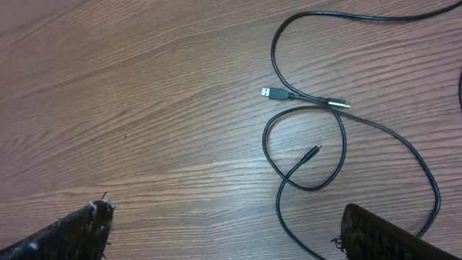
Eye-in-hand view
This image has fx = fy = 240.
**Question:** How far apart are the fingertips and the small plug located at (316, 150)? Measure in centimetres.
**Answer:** around 26 centimeters

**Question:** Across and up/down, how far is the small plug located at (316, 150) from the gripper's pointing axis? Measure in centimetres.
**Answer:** right: 12 centimeters and down: 9 centimeters

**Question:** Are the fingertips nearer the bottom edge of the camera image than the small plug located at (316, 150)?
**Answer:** yes

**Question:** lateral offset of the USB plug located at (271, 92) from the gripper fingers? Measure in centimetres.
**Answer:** right: 6 centimeters

